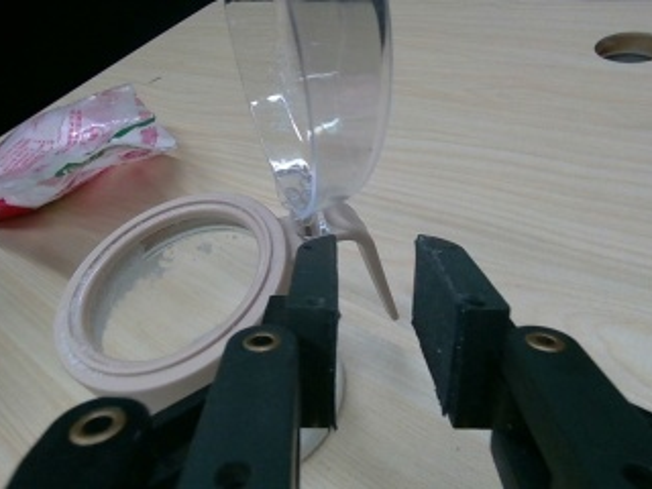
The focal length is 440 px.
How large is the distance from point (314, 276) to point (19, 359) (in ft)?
0.846

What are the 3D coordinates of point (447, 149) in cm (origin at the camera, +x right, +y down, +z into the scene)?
(8.2, -6.4, 29.7)

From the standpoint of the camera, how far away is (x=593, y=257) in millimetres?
215

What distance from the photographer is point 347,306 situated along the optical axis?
231 millimetres

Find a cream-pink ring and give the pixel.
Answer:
(161, 296)

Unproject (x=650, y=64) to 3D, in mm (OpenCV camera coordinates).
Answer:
(233, -130, 309)

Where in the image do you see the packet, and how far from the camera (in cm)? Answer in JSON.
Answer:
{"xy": [60, 151], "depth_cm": 34.3}

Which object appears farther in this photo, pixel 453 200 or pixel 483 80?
pixel 483 80

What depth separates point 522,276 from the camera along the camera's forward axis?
218mm

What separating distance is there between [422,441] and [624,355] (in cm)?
9.2

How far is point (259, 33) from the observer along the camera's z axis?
13.8cm

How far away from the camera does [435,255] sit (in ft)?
0.303

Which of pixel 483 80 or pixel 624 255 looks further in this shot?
pixel 483 80

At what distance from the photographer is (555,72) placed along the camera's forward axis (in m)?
0.329

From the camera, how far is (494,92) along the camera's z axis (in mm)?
331

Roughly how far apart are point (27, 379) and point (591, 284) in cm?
30.2

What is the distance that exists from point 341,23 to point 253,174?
26.1cm

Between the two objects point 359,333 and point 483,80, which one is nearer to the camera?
point 359,333

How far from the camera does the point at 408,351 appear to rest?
206 millimetres
